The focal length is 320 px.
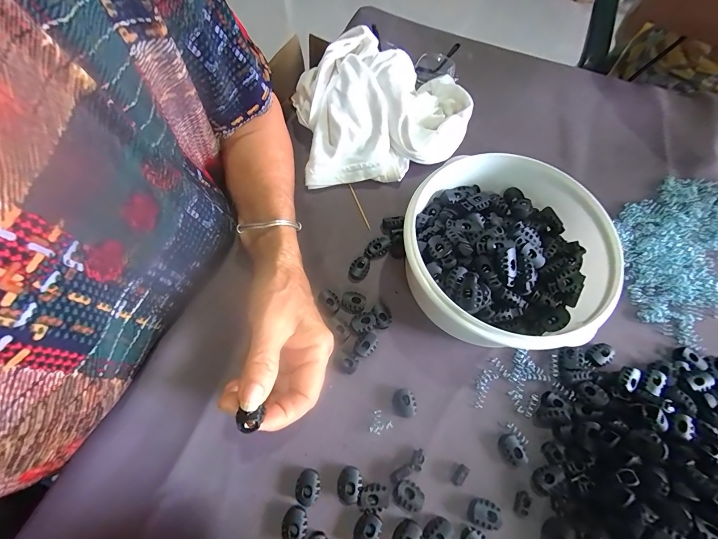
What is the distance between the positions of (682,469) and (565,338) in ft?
0.405

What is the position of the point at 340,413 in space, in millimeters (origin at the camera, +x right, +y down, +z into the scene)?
(-15, 118, 264)

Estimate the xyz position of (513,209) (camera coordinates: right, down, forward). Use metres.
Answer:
(0.135, -0.053, 0.281)

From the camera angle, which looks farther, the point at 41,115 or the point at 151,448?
the point at 151,448

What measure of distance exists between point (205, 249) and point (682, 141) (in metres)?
0.550

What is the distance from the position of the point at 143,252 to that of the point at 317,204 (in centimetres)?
17.5

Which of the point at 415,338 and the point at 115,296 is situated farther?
the point at 415,338

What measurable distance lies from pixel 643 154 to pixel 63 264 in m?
0.558

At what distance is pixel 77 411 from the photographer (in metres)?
0.215

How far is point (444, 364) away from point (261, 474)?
170mm

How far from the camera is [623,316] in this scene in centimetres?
30.4

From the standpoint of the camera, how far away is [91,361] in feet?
0.677

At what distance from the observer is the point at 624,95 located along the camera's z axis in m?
0.408

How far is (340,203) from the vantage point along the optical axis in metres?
0.349

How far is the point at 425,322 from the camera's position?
0.293 m

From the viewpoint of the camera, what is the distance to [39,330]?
17.3cm

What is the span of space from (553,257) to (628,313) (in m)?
0.115

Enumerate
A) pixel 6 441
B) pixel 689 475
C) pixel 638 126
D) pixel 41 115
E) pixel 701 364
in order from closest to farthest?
pixel 41 115 → pixel 6 441 → pixel 689 475 → pixel 701 364 → pixel 638 126

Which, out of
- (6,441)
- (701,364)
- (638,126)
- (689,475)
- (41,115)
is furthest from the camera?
(638,126)

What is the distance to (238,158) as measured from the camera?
1.007 ft

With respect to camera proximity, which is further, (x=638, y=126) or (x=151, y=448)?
(x=638, y=126)

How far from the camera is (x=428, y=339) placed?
287 mm

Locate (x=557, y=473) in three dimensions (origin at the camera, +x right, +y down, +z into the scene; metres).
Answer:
(0.151, 0.155, 0.244)
